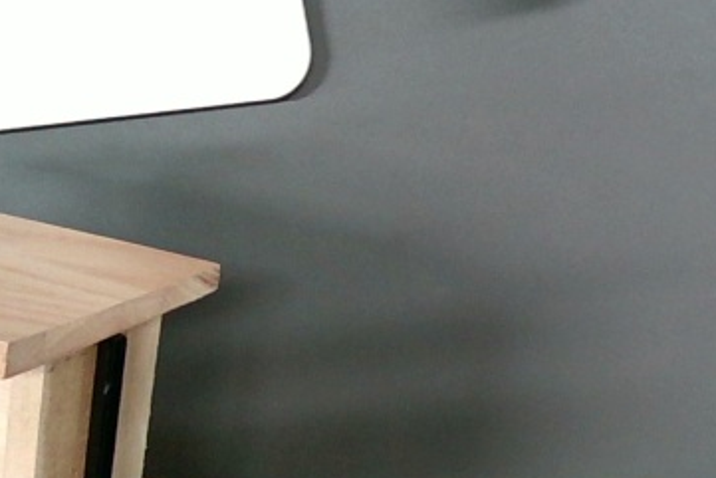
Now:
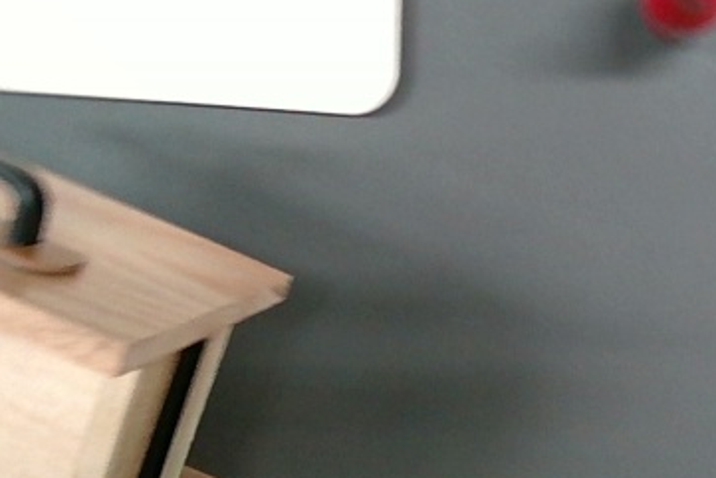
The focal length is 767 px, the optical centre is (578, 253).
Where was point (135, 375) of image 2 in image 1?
[41, 378]
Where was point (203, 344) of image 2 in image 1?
[124, 341]
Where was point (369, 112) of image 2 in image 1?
[292, 93]
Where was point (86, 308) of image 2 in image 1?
out of view
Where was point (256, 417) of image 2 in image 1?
[243, 426]
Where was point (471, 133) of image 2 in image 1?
[399, 97]
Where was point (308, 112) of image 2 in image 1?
[230, 105]
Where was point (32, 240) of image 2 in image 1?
out of view
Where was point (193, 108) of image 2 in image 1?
[115, 123]
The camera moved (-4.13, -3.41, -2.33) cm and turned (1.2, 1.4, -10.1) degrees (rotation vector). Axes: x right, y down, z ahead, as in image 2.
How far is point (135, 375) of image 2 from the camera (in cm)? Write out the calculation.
In image 1: (41, 378)
Lens distortion: small
Without the rotation = (41, 378) rotated by (-1.2, -1.4, 10.1) degrees = (-4, 297)
Disparity in x = -4 - 135 = -139 px
Pixels from centre = -4 - 578 = -582 px
Depth = (focal length · move right - pixels from centre · move ahead) / disparity = (767 · (-4.13) - (-582) · (-2.33)) / (-139) = (-3167.71 - 1356.06) / (-139) = -4523.77 / (-139) = 32.5 cm
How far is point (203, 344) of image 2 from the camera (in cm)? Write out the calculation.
In image 1: (124, 341)
Lens distortion: small
Without the rotation = (124, 341) rotated by (-1.2, -1.4, 10.1) degrees = (88, 275)
Disparity in x = 88 - 203 = -115 px
Pixels from centre = 88 - 578 = -490 px
Depth = (focal length · move right - pixels from centre · move ahead) / disparity = (767 · (-4.13) - (-490) · (-2.33)) / (-115) = (-3167.71 - 1141.7) / (-115) = -4309.41 / (-115) = 37.5 cm
